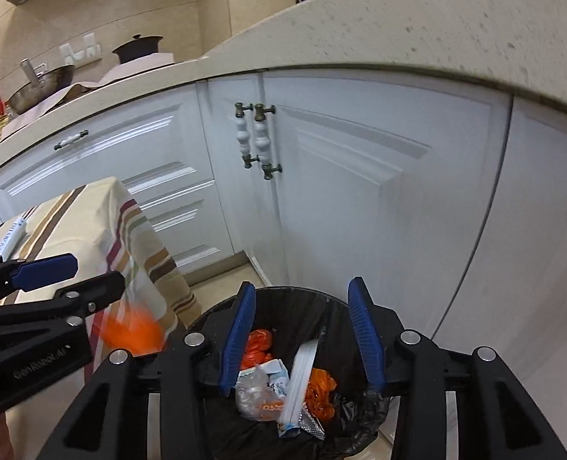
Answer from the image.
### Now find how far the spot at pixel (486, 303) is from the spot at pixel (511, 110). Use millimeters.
Close to 138 millimeters.

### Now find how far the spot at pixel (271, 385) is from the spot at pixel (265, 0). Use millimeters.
Close to 1008 millimeters.

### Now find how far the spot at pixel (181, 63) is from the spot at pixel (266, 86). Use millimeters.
Close to 422 millimeters.

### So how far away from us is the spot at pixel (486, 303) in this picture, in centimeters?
Around 15.1 centimeters.

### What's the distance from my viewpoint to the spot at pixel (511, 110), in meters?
Approximately 0.092 meters.

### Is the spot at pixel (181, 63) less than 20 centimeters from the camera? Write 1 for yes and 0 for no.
0

